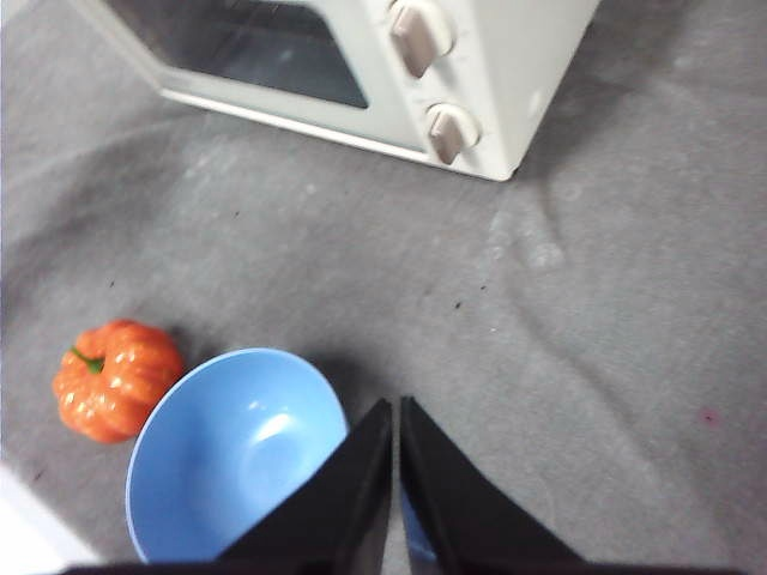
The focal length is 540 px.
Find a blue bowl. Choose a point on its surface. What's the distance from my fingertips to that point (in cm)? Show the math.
Where the fingertips would meet: at (397, 415), depth ≈ 12.3 cm
Blue bowl: at (246, 428), depth ≈ 36.1 cm
Forward = object depth - fingertip depth = 36.1 - 12.3 = 23.8 cm
Right of the fingertips ≈ -9.9 cm
Down from the fingertips ≈ 6.6 cm
Distance = sqrt(forward^2 + right^2 + down^2) = sqrt(23.8^2 + (-9.9)^2 + 6.6^2) = 26.6 cm
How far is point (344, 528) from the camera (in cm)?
7.3
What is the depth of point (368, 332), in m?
0.376
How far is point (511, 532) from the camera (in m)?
0.072
